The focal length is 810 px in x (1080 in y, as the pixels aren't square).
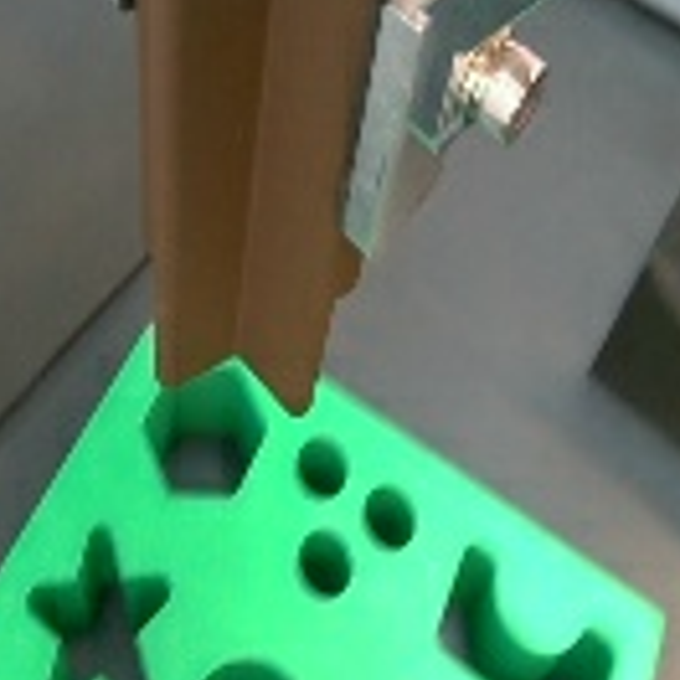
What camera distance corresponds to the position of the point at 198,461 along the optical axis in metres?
0.398

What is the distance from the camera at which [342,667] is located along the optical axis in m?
0.320

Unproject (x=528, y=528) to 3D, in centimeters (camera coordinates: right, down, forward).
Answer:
(7.5, 5.7, 35.4)

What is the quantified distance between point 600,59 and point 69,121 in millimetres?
354

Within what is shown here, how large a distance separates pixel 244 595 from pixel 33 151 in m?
0.198

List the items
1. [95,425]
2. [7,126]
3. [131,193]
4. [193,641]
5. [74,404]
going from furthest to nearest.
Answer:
[131,193]
[74,404]
[7,126]
[95,425]
[193,641]

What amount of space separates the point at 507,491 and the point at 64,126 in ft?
0.857

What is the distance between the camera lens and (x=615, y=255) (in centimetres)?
48.9

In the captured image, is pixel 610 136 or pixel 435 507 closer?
pixel 435 507

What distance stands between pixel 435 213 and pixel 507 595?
0.195 meters

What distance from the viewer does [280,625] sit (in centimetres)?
32.3

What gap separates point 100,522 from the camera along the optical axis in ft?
1.076

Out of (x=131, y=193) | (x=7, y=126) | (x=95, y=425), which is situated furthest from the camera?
(x=131, y=193)

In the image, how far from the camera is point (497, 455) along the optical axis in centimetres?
42.5

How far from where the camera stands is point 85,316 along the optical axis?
1.363 ft

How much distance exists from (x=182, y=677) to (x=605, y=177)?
344mm

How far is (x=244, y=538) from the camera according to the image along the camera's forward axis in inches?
13.16

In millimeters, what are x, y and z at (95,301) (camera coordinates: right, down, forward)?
(-130, -15, 419)

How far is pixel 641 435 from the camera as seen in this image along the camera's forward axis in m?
0.441

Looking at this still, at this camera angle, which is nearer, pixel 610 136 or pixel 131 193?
pixel 131 193

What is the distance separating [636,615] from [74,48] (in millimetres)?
321

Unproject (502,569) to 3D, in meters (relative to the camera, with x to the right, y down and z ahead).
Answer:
(0.063, 0.068, 0.345)

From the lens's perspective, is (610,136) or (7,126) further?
(610,136)
